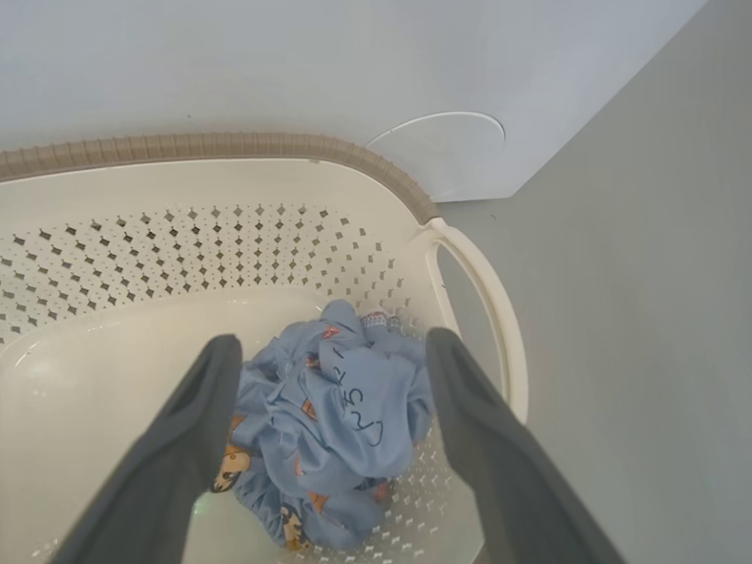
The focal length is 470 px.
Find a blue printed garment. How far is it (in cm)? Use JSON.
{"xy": [332, 422], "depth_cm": 22.1}
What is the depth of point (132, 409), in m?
0.299
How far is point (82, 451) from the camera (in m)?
0.284
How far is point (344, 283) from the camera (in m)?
0.316
